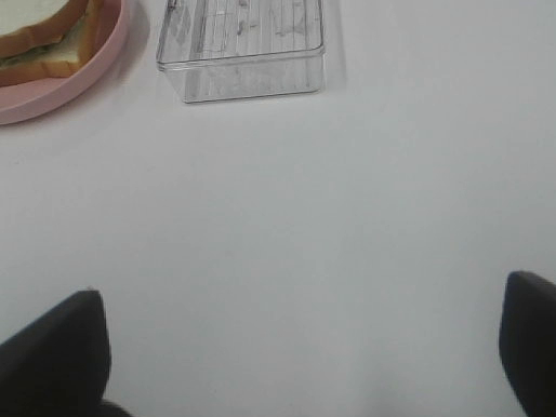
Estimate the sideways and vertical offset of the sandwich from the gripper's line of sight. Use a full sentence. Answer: The alignment correction needed for the sandwich in the tool frame is 0.221 metres to the left and 0.027 metres up.
